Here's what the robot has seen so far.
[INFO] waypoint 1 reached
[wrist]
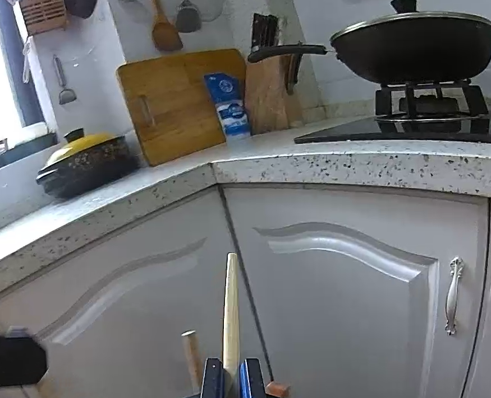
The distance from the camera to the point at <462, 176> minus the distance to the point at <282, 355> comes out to -39.3 cm.
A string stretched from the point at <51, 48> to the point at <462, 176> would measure 109.4 cm.
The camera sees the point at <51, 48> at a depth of 88.6 cm.
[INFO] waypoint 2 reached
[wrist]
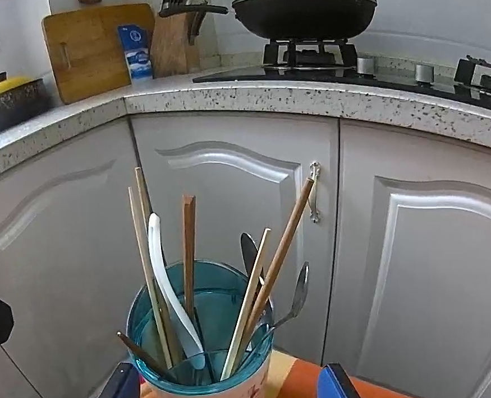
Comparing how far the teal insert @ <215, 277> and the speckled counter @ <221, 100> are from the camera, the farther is the speckled counter.
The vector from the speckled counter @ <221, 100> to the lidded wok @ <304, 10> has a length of 27.3 cm.
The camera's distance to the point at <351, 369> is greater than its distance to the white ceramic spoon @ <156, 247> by 43.9 cm.
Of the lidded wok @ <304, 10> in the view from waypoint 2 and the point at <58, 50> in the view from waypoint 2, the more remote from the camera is the point at <58, 50> in the view from waypoint 2.
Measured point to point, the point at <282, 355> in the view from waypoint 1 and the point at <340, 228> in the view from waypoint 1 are 37.5 cm apart.
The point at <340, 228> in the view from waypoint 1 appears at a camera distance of 46.7 cm.
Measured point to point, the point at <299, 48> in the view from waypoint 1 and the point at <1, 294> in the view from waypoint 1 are 69.5 cm apart.
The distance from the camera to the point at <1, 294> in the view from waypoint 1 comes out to 37.8 cm.
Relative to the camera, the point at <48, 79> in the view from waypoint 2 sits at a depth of 83.6 cm.
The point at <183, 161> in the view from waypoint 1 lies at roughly 75.3 cm from the camera.
